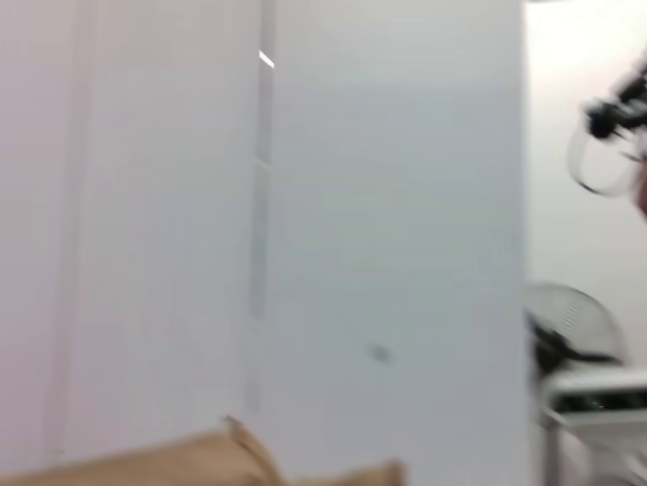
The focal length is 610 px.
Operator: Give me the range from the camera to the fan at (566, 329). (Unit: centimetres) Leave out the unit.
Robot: 194
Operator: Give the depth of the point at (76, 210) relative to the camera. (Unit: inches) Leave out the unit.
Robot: 23
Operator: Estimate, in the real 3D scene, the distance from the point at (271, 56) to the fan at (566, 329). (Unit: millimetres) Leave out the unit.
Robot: 1476
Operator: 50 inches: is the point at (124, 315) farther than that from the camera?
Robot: No
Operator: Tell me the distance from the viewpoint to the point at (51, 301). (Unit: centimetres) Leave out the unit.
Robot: 55
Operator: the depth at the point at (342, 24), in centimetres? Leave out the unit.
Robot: 83
